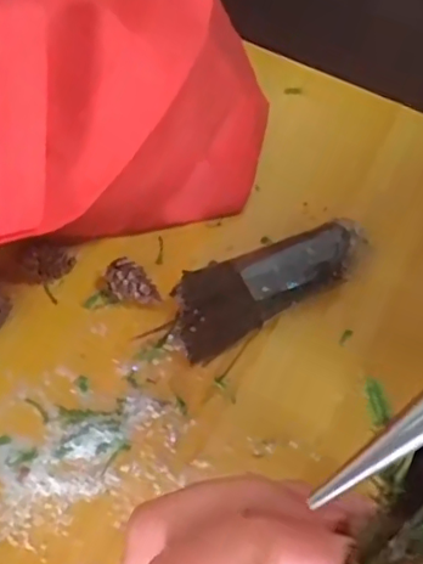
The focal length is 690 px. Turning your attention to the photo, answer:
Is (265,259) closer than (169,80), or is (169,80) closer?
(169,80)

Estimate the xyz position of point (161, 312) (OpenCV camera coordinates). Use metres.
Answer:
(-0.030, 0.018, 0.401)

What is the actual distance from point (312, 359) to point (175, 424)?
0.284ft

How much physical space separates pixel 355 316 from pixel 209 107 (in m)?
0.149

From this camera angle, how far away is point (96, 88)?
1.033 ft

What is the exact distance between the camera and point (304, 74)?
0.502 m

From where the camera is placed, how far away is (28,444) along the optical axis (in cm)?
36.1

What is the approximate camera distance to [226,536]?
14.6 cm

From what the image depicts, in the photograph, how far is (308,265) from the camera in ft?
1.302

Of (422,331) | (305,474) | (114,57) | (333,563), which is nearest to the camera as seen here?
(333,563)

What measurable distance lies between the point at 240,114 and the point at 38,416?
0.693 ft

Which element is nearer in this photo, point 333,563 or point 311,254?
point 333,563

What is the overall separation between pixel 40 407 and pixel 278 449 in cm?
12.9

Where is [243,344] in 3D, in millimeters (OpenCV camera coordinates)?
(17, 35, 399)

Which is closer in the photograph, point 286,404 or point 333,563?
point 333,563

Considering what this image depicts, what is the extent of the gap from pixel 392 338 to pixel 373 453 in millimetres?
273

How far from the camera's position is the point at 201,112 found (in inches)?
15.60

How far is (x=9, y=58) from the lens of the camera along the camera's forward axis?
0.258 meters

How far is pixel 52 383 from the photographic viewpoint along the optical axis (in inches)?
14.93

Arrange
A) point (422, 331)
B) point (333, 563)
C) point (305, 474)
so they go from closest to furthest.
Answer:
point (333, 563) → point (305, 474) → point (422, 331)

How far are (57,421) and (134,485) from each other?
0.053 meters

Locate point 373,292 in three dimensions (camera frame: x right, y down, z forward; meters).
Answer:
(0.095, 0.005, 0.418)

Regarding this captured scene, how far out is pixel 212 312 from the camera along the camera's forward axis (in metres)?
0.386
